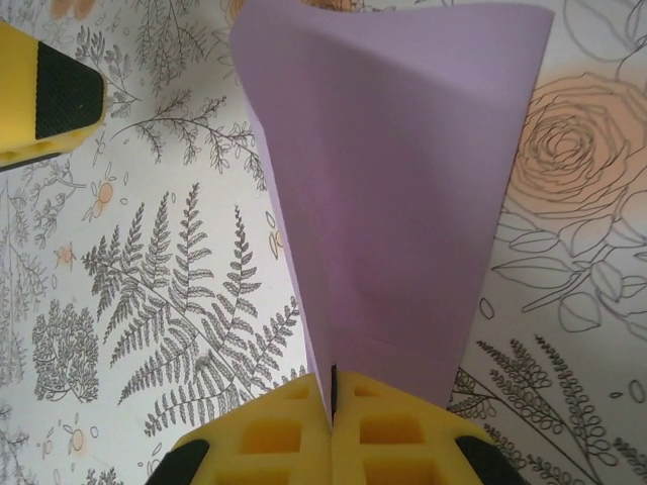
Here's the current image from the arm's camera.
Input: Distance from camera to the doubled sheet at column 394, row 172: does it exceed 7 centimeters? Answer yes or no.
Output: Yes
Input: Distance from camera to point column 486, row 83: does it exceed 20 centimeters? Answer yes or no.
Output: No
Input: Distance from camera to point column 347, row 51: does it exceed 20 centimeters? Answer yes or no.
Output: No
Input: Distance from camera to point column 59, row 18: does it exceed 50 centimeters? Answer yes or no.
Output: No
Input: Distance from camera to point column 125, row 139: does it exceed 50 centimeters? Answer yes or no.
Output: No
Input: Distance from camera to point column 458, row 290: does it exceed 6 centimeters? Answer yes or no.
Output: Yes
